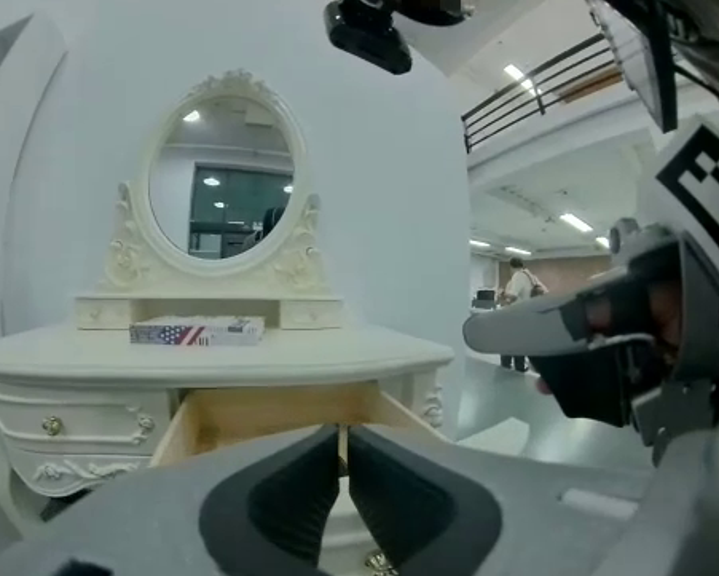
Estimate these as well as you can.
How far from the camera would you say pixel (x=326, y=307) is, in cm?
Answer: about 64.1 centimeters
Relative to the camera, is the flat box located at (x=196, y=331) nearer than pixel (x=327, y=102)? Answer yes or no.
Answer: yes
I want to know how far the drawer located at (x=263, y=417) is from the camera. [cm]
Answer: about 37.3 centimeters
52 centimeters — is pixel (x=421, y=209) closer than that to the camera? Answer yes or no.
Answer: no
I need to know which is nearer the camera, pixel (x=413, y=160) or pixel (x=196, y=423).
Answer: pixel (x=196, y=423)
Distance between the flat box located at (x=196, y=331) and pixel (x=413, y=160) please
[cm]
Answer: about 101.8 centimeters
